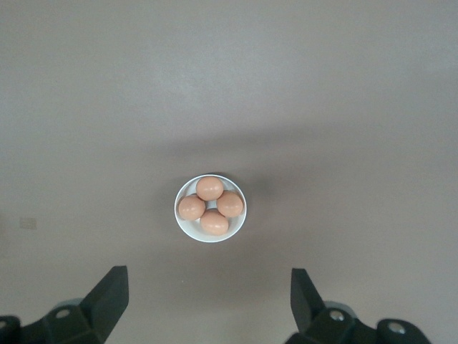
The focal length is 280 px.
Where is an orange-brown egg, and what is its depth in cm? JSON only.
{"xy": [213, 222], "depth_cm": 45.6}
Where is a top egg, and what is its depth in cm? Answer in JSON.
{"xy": [209, 188], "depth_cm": 45.3}
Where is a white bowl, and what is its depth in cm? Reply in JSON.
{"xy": [191, 227], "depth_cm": 47.5}
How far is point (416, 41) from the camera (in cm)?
45.2
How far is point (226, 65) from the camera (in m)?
0.452
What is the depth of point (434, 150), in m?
0.492
